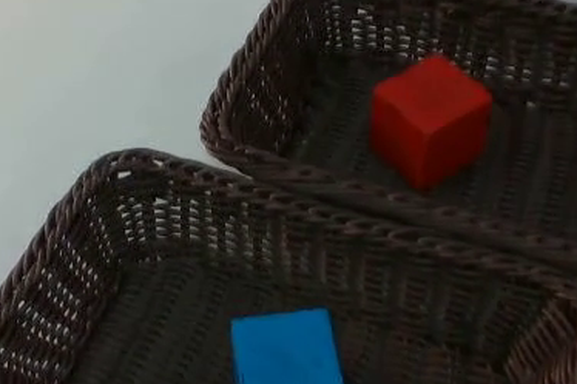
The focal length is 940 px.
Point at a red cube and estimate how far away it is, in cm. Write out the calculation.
Location: (431, 111)
Edge pixels: (386, 80), (474, 160)
Apparent span = √((474 − 386)² + (160 − 80)²) = 119 px
Physical span ≈ 7.3 cm
Depth = focal length × physical span / apparent span = 940 × 7.3 / 119 = 57.7 cm
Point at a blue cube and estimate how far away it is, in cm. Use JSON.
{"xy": [286, 366], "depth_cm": 45.1}
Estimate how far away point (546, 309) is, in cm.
46.8
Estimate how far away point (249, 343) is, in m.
0.460
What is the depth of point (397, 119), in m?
0.541
